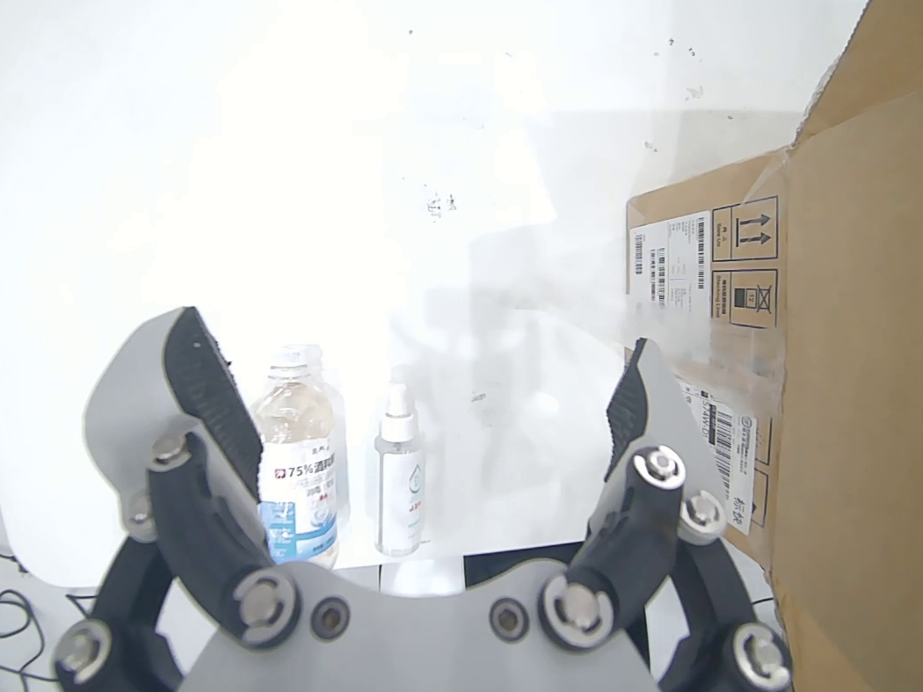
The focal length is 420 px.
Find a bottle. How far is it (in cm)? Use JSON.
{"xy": [397, 445], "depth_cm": 33.5}
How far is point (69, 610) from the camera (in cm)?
95.5
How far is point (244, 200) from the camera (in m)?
0.34
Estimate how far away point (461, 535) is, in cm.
38.1
